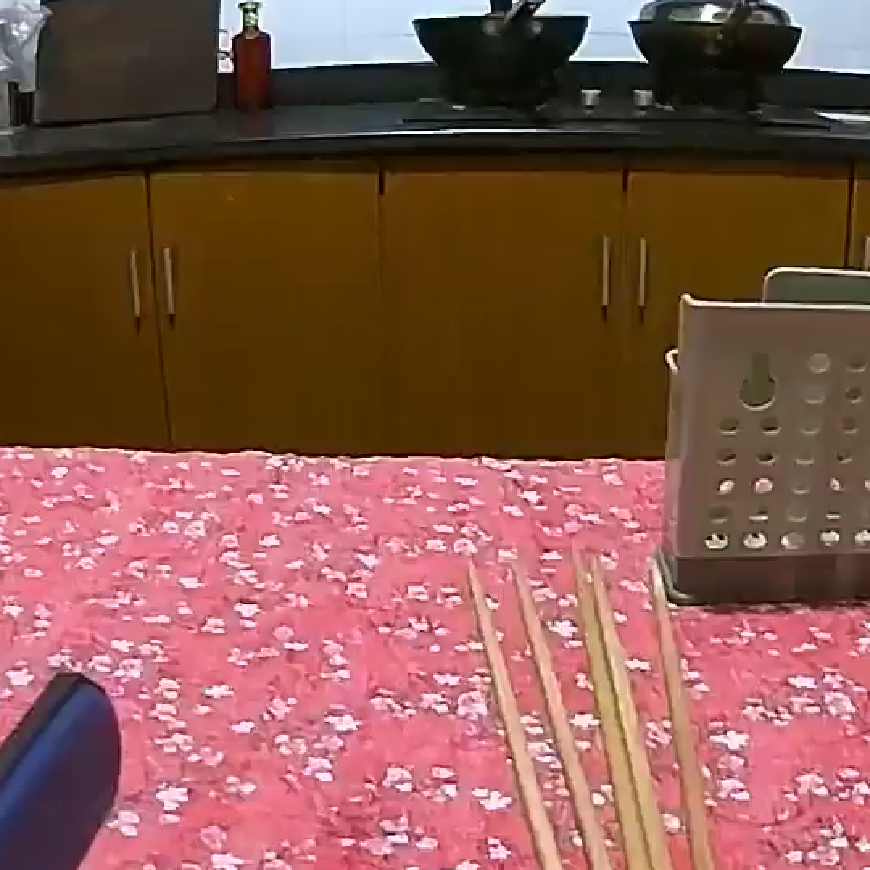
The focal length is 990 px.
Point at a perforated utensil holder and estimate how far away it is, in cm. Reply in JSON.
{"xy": [819, 393], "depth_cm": 41.9}
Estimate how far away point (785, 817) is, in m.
0.315
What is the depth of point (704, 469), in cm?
43.3
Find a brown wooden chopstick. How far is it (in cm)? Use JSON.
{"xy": [675, 683], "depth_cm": 38.3}
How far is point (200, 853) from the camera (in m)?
0.291
